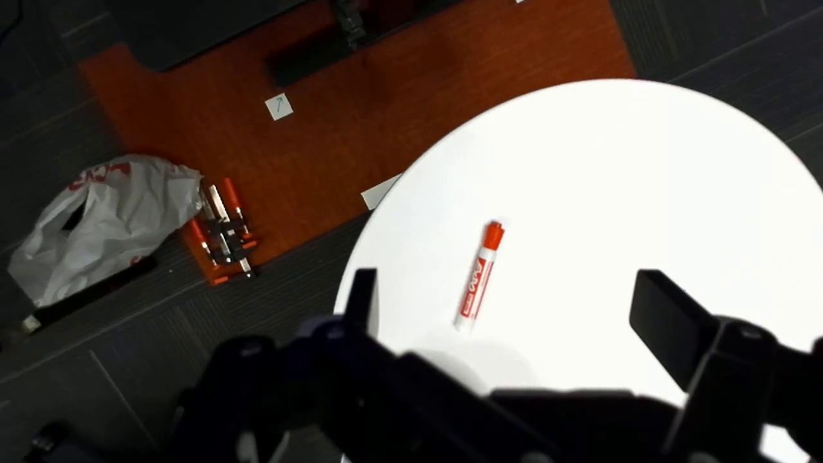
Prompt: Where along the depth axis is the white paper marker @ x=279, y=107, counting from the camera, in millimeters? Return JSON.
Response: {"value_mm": 1115}

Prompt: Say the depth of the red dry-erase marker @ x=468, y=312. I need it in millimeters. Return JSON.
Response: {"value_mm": 504}

